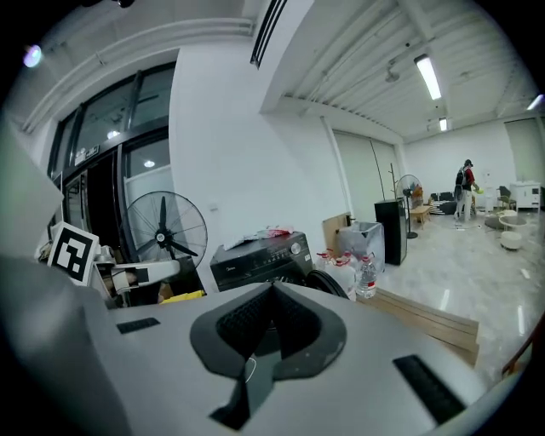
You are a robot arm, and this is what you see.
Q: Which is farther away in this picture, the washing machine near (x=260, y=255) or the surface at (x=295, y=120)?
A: surface at (x=295, y=120)
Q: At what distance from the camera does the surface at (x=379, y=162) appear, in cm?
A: 264.3
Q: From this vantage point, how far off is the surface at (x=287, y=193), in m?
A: 1.553
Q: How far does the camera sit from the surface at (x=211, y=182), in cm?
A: 126.1
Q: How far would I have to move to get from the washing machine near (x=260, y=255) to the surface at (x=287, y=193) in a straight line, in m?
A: 1.045
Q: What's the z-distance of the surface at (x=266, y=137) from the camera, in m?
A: 1.464
